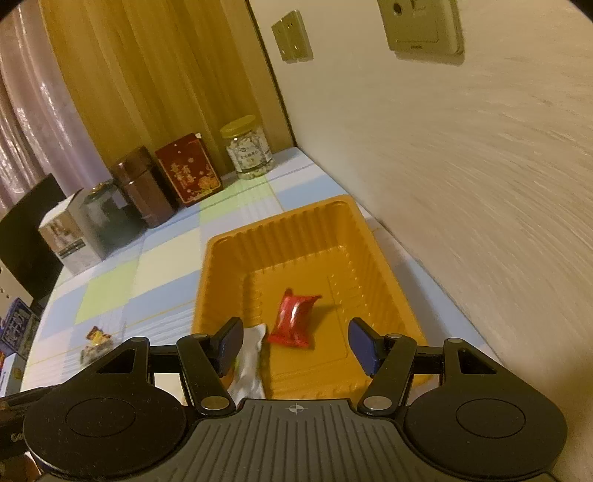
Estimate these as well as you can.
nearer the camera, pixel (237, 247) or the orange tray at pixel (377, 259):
the orange tray at pixel (377, 259)
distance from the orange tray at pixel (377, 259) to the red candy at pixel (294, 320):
0.11 metres
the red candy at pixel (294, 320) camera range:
0.30 metres
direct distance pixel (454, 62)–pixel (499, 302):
0.20 metres
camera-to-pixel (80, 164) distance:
1.21 metres
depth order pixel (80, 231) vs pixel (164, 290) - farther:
pixel (80, 231)
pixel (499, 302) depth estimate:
0.20 metres
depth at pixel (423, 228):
0.30 metres
